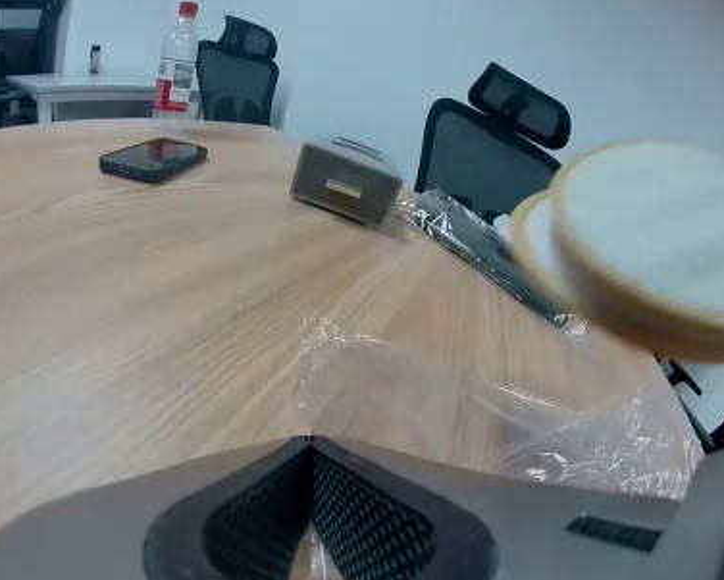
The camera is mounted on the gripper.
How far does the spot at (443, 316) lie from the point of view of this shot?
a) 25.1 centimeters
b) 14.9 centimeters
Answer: a
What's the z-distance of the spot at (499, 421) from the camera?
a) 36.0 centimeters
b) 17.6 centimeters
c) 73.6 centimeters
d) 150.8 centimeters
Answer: b
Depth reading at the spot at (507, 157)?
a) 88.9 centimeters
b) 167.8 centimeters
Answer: a
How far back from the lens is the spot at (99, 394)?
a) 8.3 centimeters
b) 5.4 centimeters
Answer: a
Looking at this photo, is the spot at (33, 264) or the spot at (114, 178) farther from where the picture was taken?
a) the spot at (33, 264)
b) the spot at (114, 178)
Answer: b
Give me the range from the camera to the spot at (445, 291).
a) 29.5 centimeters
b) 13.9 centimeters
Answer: a
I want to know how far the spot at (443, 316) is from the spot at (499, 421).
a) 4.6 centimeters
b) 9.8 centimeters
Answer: b
